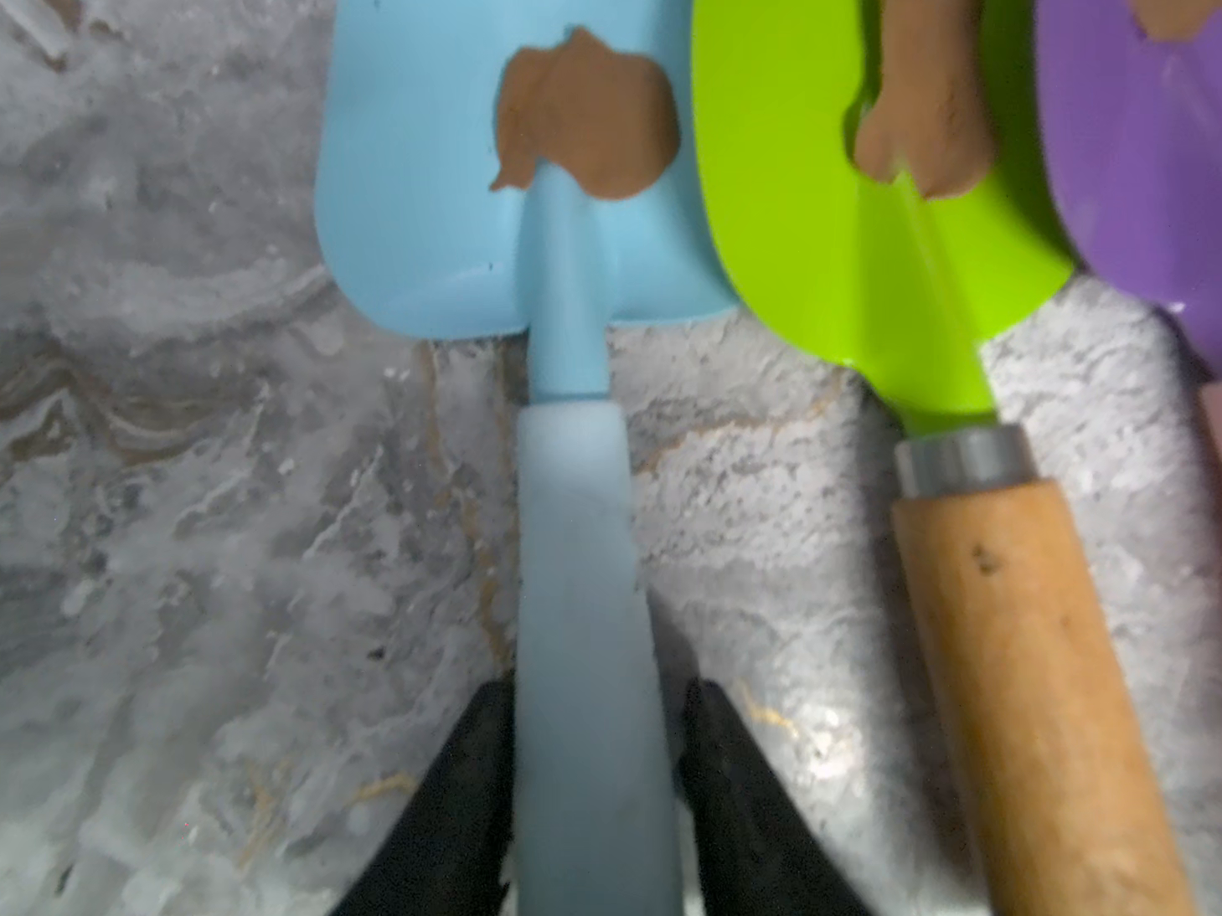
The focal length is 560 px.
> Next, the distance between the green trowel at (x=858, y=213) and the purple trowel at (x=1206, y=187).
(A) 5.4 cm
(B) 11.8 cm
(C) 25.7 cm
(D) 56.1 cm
(A) 5.4 cm
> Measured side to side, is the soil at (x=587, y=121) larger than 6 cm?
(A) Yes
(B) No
(B) No
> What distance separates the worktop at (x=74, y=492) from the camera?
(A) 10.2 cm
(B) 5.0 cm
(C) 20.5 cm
(A) 10.2 cm
